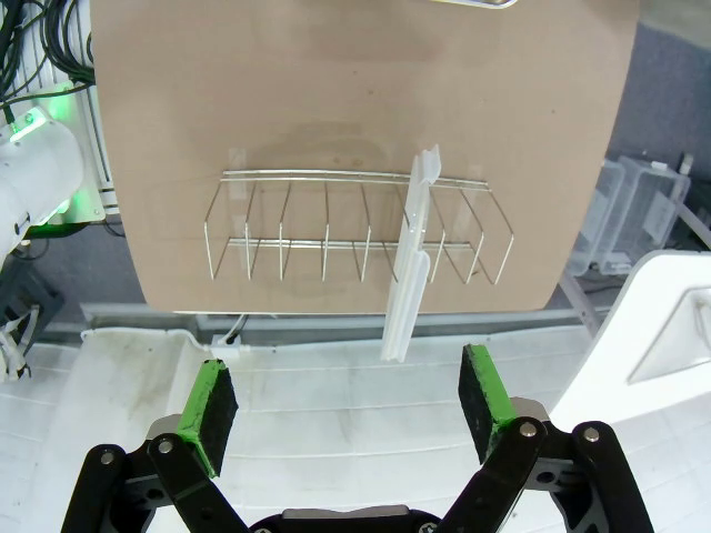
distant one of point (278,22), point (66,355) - point (66,355)
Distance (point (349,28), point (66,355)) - 2095 millimeters
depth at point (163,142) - 388 millimeters
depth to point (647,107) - 1217 millimeters
